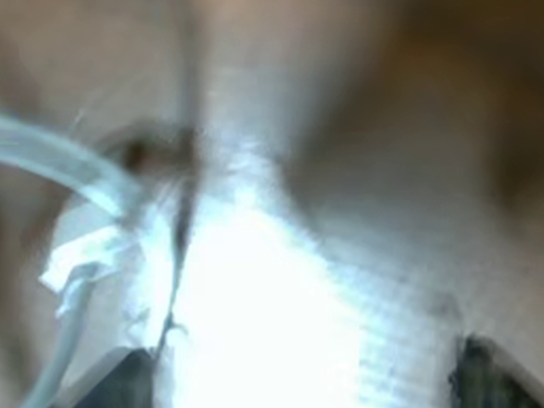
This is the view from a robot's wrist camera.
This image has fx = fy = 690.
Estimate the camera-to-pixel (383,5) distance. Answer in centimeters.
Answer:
11 cm
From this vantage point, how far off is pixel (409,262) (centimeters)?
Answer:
12 cm
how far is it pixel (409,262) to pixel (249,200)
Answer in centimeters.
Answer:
3 cm
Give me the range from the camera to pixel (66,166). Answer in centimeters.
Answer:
13 cm
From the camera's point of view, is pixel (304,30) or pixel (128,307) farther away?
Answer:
pixel (128,307)
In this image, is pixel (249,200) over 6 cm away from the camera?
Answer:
yes
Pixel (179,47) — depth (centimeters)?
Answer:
12 cm
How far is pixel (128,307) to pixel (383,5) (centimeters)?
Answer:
8 cm
